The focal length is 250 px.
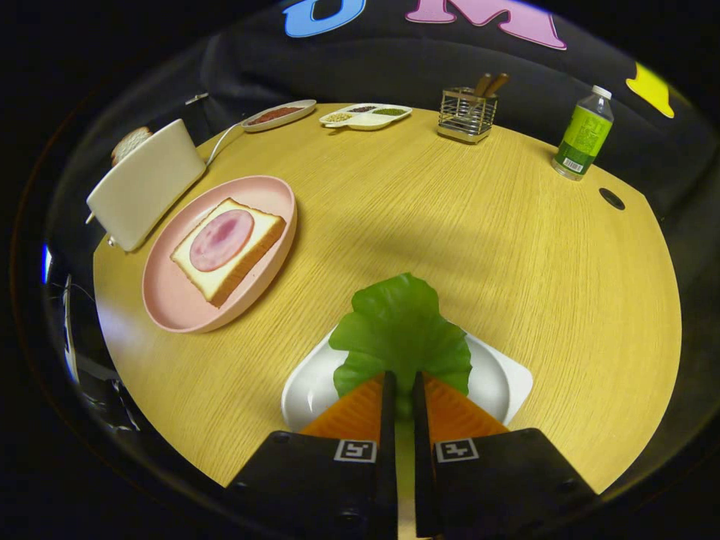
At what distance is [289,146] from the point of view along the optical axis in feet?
1.25

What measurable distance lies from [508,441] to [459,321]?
0.13 m

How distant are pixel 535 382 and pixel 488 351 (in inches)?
2.08

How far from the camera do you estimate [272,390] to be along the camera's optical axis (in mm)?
165

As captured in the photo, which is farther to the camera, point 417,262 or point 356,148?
point 356,148

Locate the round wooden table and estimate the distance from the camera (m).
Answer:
(520, 247), 0.201 m

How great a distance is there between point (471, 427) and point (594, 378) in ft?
0.53

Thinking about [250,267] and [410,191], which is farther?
[410,191]

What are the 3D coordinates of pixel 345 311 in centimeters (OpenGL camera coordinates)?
(-1.2, -3.8, -19.5)

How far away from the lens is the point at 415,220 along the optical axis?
23.8 cm

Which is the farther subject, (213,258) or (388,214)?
(388,214)

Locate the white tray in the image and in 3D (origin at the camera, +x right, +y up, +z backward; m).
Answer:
(502, 382), at (0.098, -0.093, -0.135)

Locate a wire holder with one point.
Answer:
(468,115)

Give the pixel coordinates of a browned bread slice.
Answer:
(128, 142)

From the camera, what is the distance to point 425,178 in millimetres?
275

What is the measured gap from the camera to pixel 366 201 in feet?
0.87

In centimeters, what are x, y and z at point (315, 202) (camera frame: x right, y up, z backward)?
(-5.5, 9.1, -27.7)

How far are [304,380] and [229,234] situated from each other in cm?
16.9

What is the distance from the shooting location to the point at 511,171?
0.27 m

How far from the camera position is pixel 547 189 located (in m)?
0.24

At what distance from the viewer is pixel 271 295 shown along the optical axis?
21.3cm

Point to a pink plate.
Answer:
(175, 307)

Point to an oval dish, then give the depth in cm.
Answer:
(278, 115), 47.2 cm
